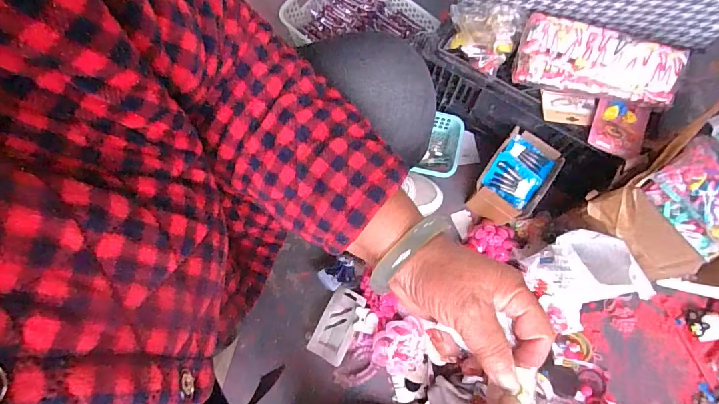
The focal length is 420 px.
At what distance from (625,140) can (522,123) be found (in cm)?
16.7

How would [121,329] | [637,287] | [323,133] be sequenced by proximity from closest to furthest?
[121,329], [323,133], [637,287]

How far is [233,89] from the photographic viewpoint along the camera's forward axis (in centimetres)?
29.4

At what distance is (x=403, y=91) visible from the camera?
0.362 metres

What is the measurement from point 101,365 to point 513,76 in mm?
667

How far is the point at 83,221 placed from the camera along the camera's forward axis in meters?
0.171

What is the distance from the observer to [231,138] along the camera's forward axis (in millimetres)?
301

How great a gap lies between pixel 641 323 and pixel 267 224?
2.381ft

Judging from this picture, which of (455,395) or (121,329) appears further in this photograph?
(455,395)

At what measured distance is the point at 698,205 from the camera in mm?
529

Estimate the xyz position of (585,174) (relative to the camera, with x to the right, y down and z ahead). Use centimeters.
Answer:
(40.5, -4.9, 74.6)

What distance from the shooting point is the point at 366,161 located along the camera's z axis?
0.947ft

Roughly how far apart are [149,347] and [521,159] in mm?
671

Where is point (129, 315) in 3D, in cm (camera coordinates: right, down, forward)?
(-10.3, 5.1, 18.7)

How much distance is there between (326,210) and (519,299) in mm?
140

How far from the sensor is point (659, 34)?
673 millimetres

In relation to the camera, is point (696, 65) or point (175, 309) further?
point (696, 65)

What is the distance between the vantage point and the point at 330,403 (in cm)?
71.2

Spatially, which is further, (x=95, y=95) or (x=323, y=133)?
(x=323, y=133)

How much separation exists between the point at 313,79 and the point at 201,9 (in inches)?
3.53

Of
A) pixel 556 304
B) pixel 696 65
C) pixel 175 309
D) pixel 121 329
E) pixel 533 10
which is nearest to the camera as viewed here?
pixel 121 329

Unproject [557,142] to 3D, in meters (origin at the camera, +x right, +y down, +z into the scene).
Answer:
(0.341, -0.103, 0.720)

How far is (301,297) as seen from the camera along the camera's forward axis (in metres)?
0.773
